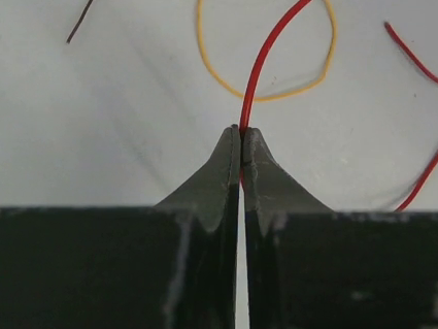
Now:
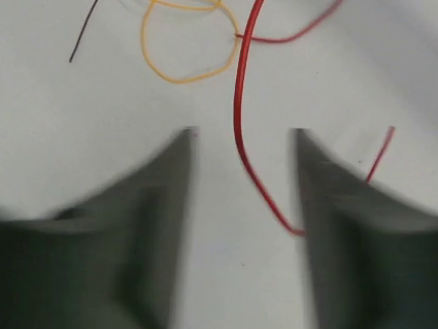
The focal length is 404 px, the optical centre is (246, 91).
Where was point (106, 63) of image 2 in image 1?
[132, 57]
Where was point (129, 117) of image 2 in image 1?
[163, 141]
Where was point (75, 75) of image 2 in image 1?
[86, 72]
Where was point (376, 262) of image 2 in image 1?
on the gripper
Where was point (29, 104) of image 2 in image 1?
[17, 112]
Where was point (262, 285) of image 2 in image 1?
out of view
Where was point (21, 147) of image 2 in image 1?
[5, 177]
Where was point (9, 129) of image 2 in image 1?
out of view
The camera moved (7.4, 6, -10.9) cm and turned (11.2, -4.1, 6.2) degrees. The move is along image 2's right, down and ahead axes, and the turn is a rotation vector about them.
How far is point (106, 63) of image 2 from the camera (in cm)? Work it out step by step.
Same point in image 1: (132, 57)
Lens distortion: small
Without the rotation = (132, 57) rotated by (-11.2, 4.1, -6.2) degrees = (163, 147)
Shift in y = 147 - 63 = 84 px
Pixels from centre = 147 - 91 = 56 px
Depth = (focal length × move down - pixels from centre × move ahead) / shift = (404 × 6 - 56 × (-10.9)) / 84 = (2424 - (-610.4)) / 84 = 3034.4 / 84 = 36.1 cm
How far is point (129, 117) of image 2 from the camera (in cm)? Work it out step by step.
Same point in image 1: (163, 141)
Lens distortion: small
Without the rotation = (163, 141) rotated by (-11.2, 4.1, -6.2) degrees = (200, 231)
Shift in y = 231 - 117 = 114 px
Pixels from centre = 231 - 91 = 140 px
Depth = (focal length × move down - pixels from centre × move ahead) / shift = (404 × 6 - 140 × (-10.9)) / 114 = (2424 - (-1526)) / 114 = 3950 / 114 = 34.6 cm
